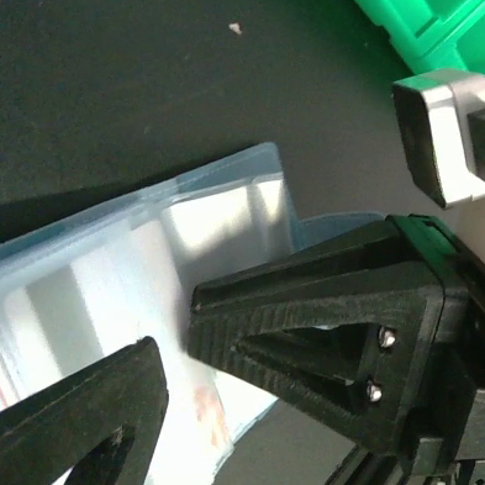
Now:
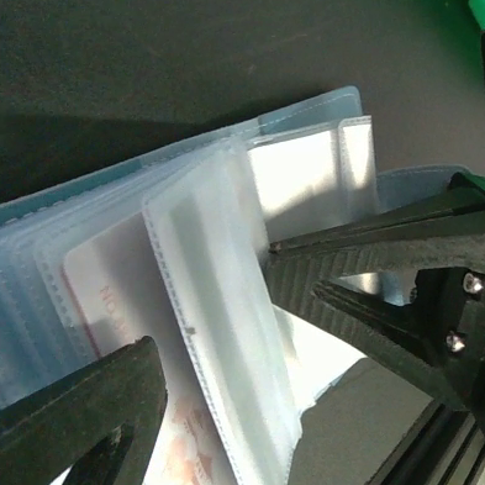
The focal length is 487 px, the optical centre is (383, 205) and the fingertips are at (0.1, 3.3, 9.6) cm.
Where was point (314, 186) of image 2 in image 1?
[231, 241]
